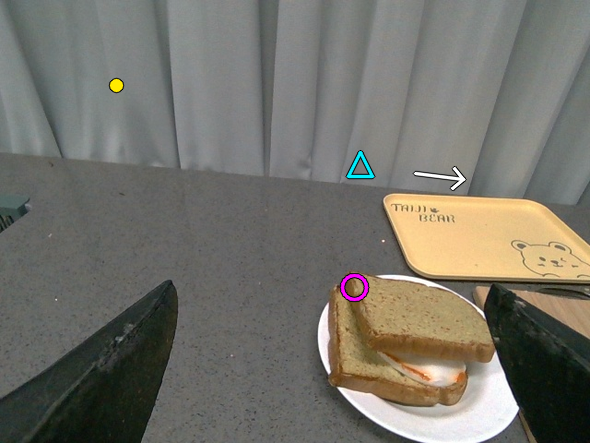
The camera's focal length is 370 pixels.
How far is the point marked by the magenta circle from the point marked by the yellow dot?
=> 56.6 cm
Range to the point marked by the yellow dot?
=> 65.8 cm
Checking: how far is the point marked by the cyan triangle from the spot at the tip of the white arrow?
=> 20.2 cm
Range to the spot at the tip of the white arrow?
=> 71.7 cm
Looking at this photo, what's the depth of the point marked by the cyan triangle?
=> 72.1 cm
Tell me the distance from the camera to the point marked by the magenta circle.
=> 39.1 cm
